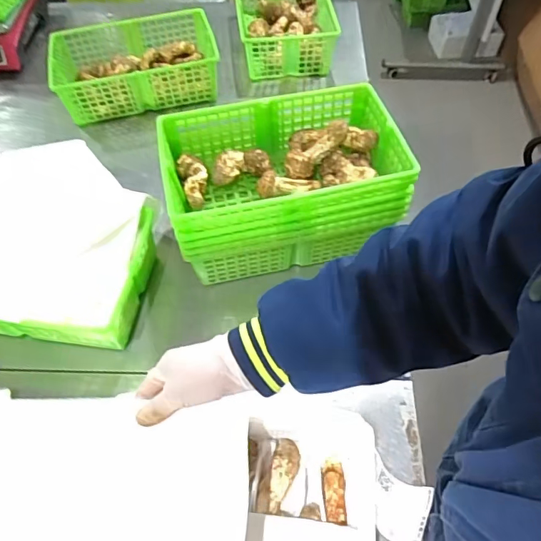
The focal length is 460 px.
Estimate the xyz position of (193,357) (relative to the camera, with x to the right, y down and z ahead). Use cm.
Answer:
(-7.2, 8.2, 42.9)

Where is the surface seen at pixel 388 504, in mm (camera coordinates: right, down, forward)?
(139, 275, 537)

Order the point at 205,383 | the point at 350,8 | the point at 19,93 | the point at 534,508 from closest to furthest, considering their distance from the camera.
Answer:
the point at 534,508
the point at 205,383
the point at 19,93
the point at 350,8

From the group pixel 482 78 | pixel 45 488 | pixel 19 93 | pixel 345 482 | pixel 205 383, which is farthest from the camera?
pixel 482 78

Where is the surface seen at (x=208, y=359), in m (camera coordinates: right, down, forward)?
(-0.057, 0.081, 0.417)

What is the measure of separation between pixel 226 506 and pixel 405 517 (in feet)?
0.684

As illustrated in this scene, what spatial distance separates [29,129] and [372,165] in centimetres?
71.8

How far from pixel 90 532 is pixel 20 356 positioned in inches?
13.65

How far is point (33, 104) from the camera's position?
1001 mm

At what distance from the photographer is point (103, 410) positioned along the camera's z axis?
477 millimetres

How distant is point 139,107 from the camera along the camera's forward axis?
958 mm

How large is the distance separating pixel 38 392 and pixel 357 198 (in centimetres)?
52.7

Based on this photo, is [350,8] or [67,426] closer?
[67,426]

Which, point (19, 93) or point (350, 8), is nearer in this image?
point (19, 93)

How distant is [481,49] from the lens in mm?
2348

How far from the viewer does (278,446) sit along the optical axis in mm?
519

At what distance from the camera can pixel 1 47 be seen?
3.269 ft

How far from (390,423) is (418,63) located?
2213 millimetres

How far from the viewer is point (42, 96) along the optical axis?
1.012 m

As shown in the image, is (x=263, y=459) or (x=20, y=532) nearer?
(x=20, y=532)

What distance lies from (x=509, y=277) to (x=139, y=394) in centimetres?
34.7

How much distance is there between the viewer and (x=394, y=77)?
2.399 meters

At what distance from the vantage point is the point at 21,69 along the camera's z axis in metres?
1.037
